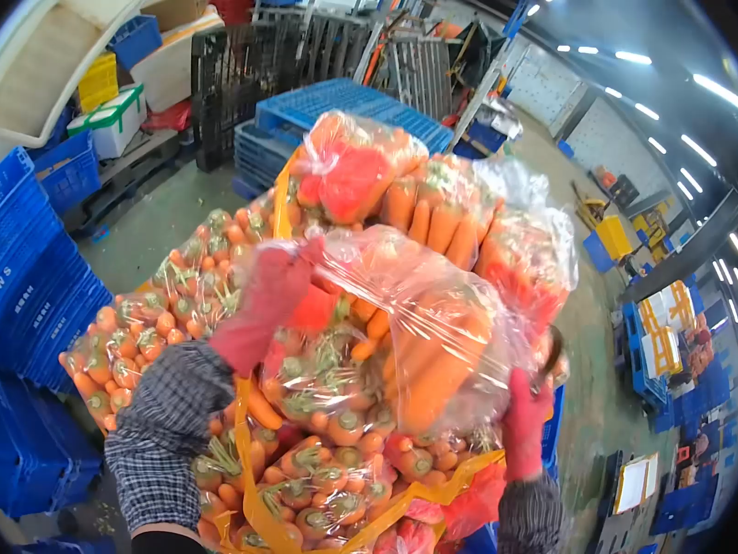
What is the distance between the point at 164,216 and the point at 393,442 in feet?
6.471

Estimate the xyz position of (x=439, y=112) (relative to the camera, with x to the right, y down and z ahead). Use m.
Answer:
(0.826, -1.877, 2.786)

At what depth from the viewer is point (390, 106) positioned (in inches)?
73.71

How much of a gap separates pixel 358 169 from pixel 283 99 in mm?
1303

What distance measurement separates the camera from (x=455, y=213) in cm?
61.0

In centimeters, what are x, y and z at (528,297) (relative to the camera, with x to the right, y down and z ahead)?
(35.1, 4.3, 55.2)

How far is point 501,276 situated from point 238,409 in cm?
57.8

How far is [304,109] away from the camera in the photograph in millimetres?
1426

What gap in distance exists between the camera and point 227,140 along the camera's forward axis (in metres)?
1.981

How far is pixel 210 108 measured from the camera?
1.495 meters

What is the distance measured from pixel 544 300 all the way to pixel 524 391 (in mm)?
294

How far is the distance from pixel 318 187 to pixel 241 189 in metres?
1.380

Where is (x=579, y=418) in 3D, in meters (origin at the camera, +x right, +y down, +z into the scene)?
(1.825, 1.190, 1.688)

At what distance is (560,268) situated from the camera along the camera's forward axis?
530mm

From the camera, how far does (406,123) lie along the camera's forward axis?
1.736 m

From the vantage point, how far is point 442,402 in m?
0.346

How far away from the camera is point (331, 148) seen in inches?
22.48
